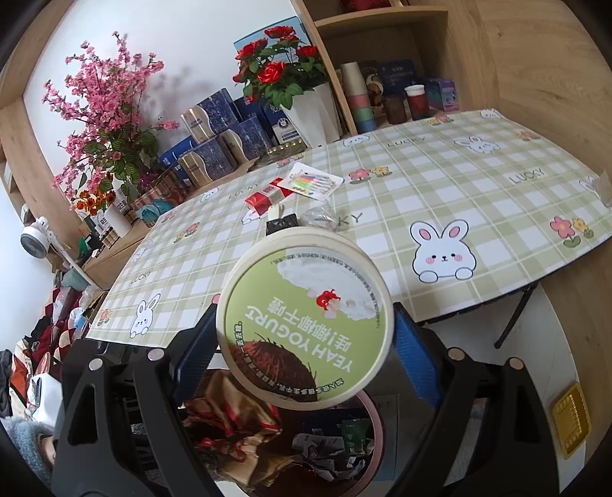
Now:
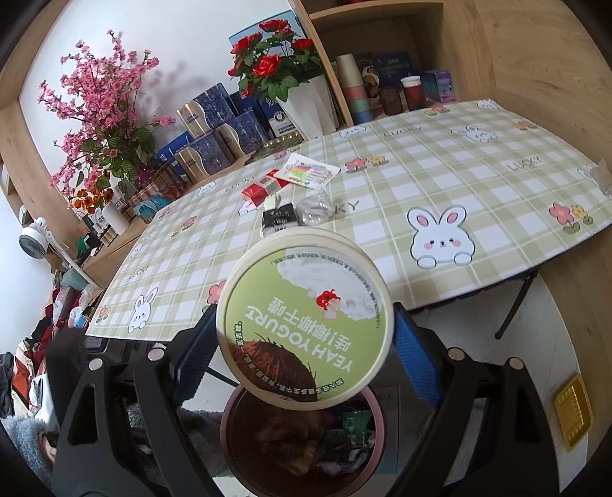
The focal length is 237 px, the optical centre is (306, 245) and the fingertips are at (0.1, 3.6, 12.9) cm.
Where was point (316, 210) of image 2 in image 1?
[319, 221]
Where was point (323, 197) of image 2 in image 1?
[327, 208]
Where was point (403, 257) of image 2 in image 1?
[405, 271]
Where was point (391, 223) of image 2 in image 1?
[393, 236]
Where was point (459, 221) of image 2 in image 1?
[461, 235]
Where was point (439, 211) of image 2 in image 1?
[441, 225]
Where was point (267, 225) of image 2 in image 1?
[270, 233]
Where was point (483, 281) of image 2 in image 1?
[483, 297]
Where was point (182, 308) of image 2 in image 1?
[185, 315]
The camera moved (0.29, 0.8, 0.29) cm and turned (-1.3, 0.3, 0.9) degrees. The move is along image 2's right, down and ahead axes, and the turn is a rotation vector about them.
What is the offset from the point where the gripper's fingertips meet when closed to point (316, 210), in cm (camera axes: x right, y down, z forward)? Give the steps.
In image 1: (319, 221)
Lens distortion: small
With the camera's turn undone = (319, 221) rotated by (1.3, -0.3, -0.9) degrees = (317, 215)
Parallax in y = 215 − 210 = 5 px, too small to triangulate
Depth by eye ≈ 32.6 cm
Right of the camera = (x − centre x) × depth ÷ focal length = (316 − 306) × 32.6 ÷ 237 = 1.4 cm
Down from the camera = (y − centre y) × depth ÷ focal length = (210 − 245) × 32.6 ÷ 237 = -4.8 cm
From the fingertips = (right, down, depth) − fingertips = (1.4, -4.8, 32.6) − (0.1, 3.6, 12.9) = (1.3, -8.4, 19.7) cm
Would the fingertips close on that exact spot? no
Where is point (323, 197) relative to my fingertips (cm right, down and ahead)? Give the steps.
In image 1: (327, 208)
Lens distortion: small
With the camera's turn undone = (327, 208) rotated by (1.3, -0.3, -0.9) degrees = (325, 202)
Parallax in y = 202 − 197 = 5 px, too small to triangulate
Depth by eye ≈ 35.1 cm
Right of the camera ≈ 2.6 cm
Down from the camera ≈ -7.3 cm
From the fingertips = (right, down, depth) − fingertips = (2.6, -7.3, 35.1) − (0.1, 3.6, 12.9) = (2.5, -10.9, 22.2) cm
Would the fingertips close on that exact spot? no
